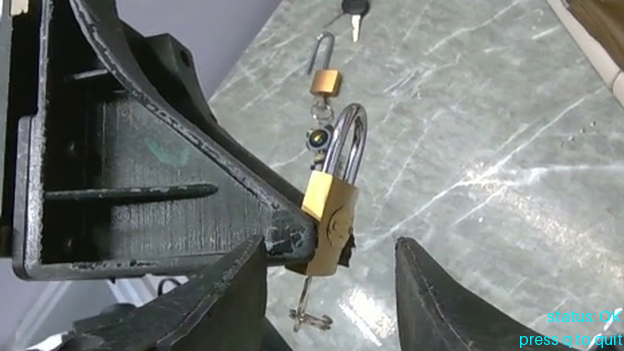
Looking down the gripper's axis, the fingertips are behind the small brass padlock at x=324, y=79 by 368 mm.
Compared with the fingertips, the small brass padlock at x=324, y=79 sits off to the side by 23 mm to the left.
